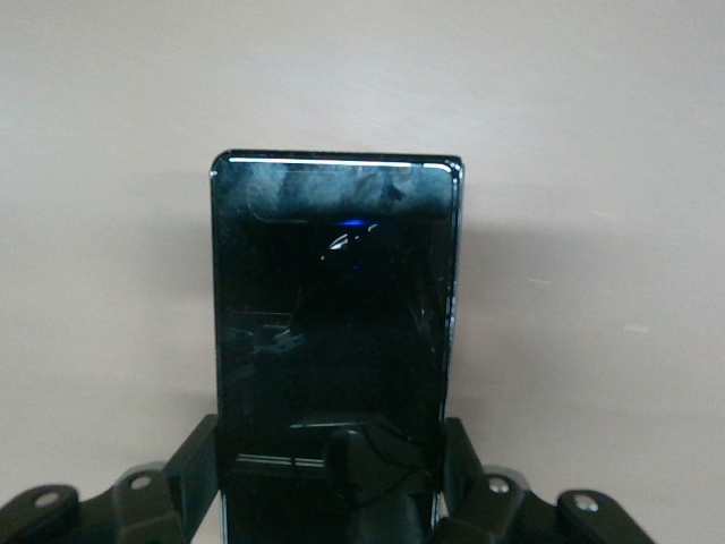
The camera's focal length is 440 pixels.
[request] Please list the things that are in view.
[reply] In view are a glossy black device resembling a smartphone, two black gripper fingers, and a plain pale surface.
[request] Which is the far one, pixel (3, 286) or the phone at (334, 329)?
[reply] pixel (3, 286)
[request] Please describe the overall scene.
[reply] A dark, glossy, rectangular device that looks like a smartphone stands upright between two black gripper fingers. Its face shows reflections, including a small blue glow near the top. Behind it is a plain, pale surface with soft shadows on either side.
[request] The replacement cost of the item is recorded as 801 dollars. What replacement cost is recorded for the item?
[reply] The recorded replacement cost is 801 dollars.
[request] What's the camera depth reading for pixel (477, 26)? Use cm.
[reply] 15.2
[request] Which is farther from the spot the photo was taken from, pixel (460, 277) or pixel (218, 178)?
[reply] pixel (460, 277)
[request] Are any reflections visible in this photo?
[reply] Yes, there are.
